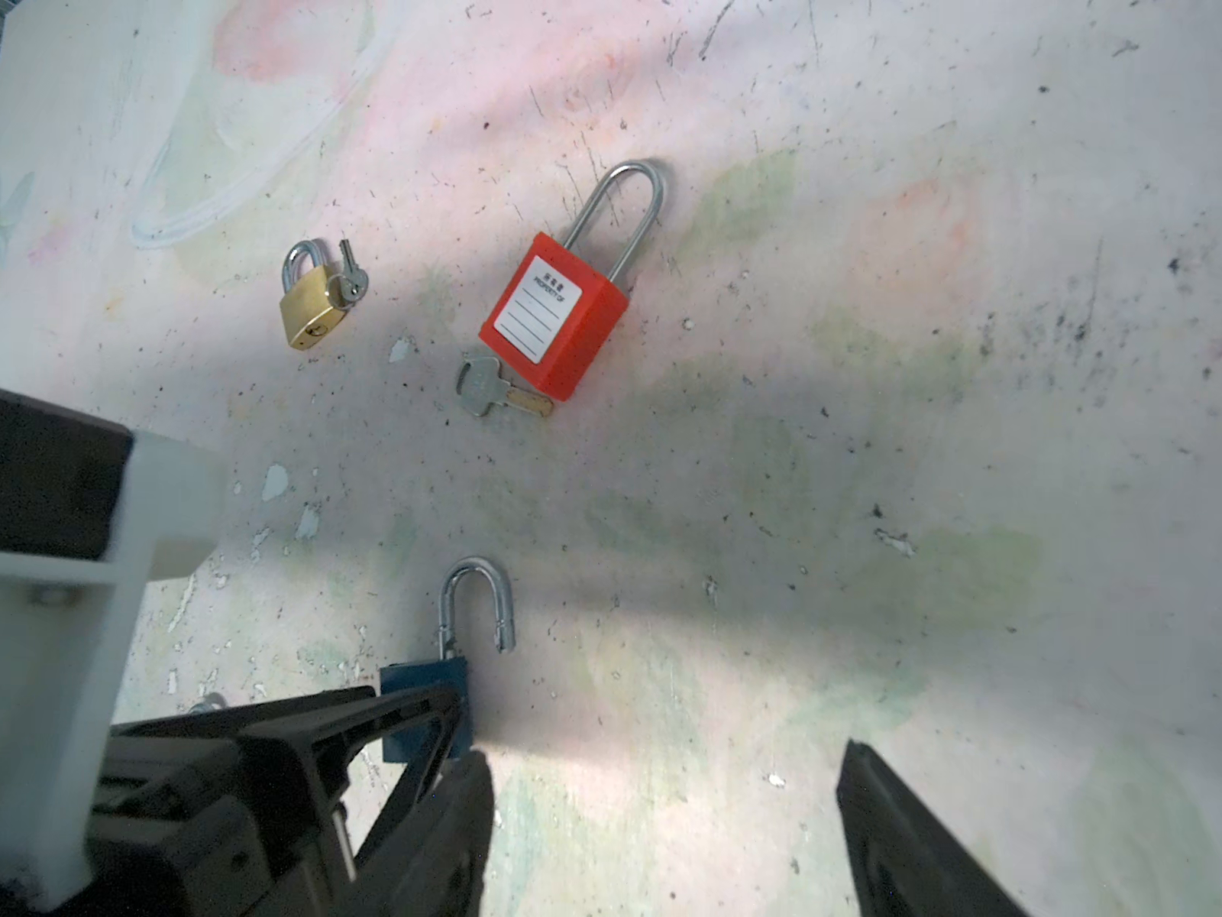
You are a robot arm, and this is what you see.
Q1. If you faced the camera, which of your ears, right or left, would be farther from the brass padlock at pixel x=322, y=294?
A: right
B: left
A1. B: left

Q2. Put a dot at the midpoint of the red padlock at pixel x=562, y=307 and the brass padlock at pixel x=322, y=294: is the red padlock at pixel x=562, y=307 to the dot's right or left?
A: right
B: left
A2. A: right

